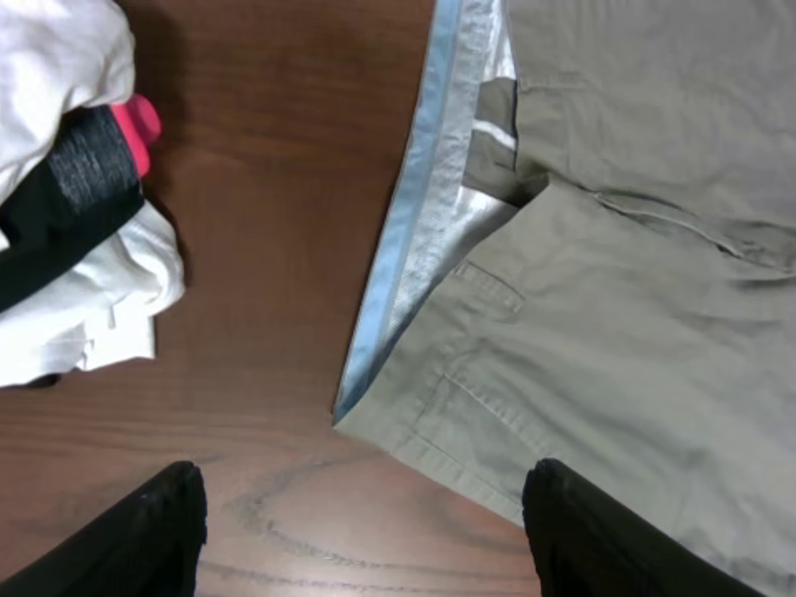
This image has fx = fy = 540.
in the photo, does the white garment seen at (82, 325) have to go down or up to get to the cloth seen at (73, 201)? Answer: up
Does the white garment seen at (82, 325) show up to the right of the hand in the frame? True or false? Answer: false
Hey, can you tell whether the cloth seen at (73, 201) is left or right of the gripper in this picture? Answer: left
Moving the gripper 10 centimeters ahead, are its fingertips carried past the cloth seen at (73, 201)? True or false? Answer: false
